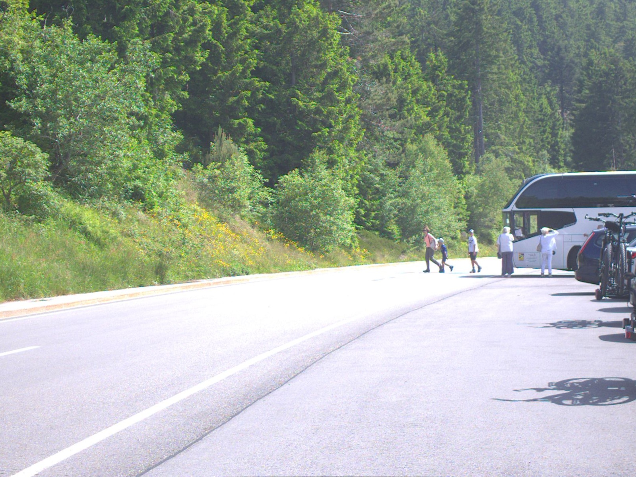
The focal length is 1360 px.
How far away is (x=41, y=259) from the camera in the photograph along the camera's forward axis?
33866 millimetres

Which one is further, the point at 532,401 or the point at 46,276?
the point at 46,276

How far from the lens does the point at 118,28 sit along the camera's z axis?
53.1m

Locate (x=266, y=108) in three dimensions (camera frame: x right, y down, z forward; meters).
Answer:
(-2.70, -6.76, 71.14)

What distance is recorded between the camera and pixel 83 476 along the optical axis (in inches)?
322

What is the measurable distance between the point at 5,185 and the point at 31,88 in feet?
15.0

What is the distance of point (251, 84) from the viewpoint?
71.2 m

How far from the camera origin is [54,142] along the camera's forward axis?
144 feet

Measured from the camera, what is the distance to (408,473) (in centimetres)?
806

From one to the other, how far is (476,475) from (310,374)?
564 cm

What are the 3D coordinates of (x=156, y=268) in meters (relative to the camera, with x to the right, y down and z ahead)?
(-4.89, 0.91, 41.24)

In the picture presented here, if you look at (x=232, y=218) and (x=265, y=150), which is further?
(x=265, y=150)

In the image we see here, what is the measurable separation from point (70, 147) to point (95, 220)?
4604 mm

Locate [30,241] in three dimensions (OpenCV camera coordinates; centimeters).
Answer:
(-767, 8, 3645)

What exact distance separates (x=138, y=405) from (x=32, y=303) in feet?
60.9

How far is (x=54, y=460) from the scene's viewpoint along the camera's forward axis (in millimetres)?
8869

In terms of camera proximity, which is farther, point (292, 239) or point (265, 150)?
point (265, 150)

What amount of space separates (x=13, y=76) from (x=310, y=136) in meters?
28.9

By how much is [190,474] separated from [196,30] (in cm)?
5737

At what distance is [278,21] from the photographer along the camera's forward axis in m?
75.7

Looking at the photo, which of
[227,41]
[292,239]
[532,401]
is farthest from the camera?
[227,41]

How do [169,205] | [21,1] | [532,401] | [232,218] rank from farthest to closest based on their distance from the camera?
1. [232,218]
2. [169,205]
3. [21,1]
4. [532,401]

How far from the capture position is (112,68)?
4473 cm
